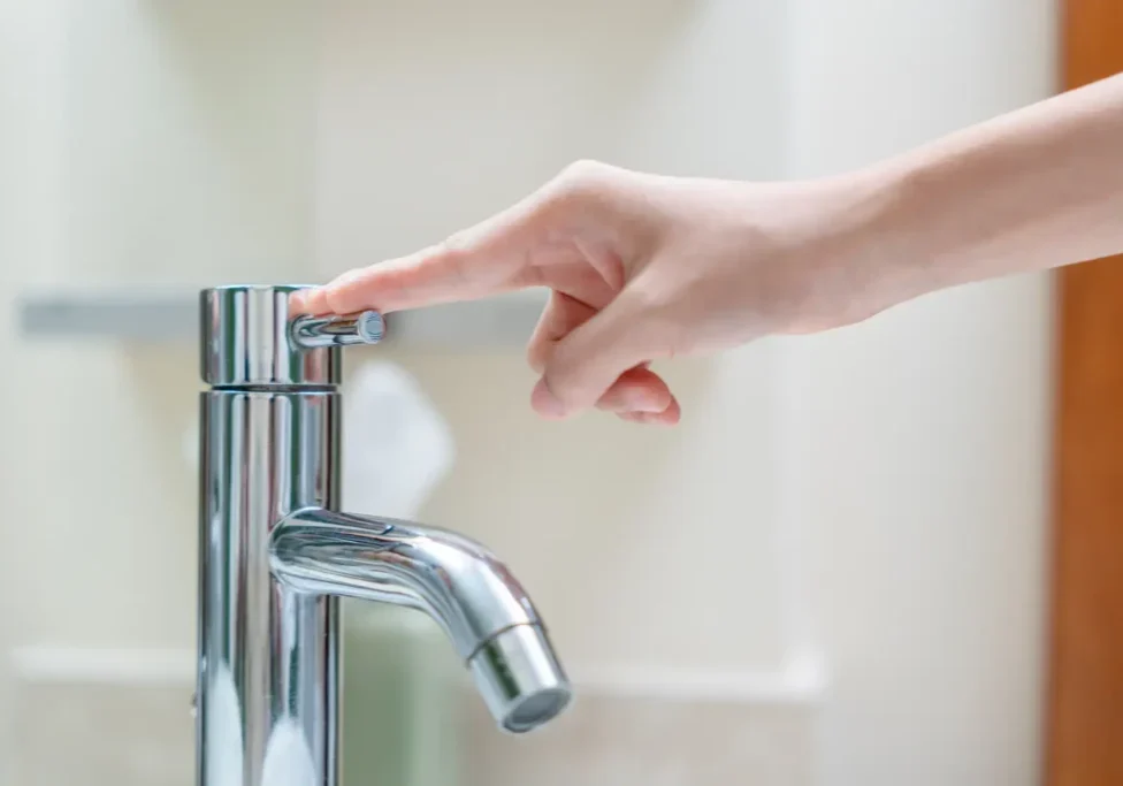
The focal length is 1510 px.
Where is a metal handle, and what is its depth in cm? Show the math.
Position in the image: (274, 337)
Opposite edges: (203, 335), (380, 340)
Apparent size = sqrt((380 - 203)^2 + (340 - 335)^2) = 177 px
True size ≈ 5.7 cm
Depth = focal length * true size / apparent size = 1510 * 5.7 / 177 = 48.6 cm
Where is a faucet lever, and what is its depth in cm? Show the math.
Position in the image: (337, 330)
Opposite edges: (290, 334), (384, 326)
Apparent size = sqrt((384 - 290)^2 + (334 - 326)^2) = 94 px
True size ≈ 3.0 cm
Depth = focal length * true size / apparent size = 1510 * 3.0 / 94 = 48.2 cm
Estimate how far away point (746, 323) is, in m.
0.480
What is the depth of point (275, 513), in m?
0.494
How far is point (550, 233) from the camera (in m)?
0.485
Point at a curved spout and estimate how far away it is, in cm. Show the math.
Position in the image: (438, 594)
Opposite edges: (291, 513), (570, 691)
Apparent size = sqrt((570 - 291)^2 + (691 - 513)^2) = 331 px
True size ≈ 9.5 cm
Depth = focal length * true size / apparent size = 1510 * 9.5 / 331 = 43.3 cm
